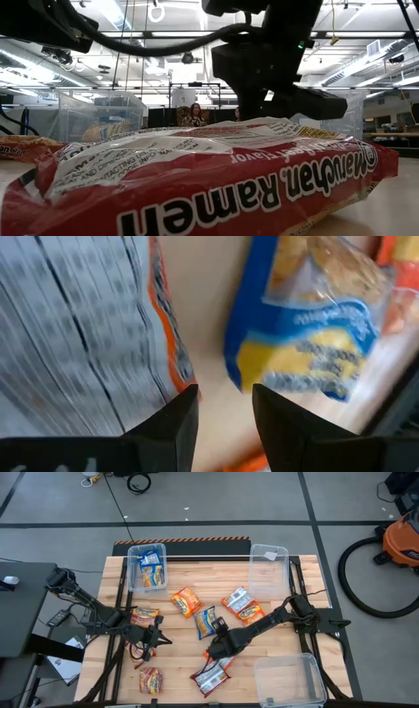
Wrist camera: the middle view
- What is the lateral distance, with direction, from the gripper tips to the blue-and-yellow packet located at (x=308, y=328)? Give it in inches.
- Right 1.7 in.
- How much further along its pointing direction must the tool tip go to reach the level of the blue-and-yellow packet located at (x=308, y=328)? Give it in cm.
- About 1.3 cm.
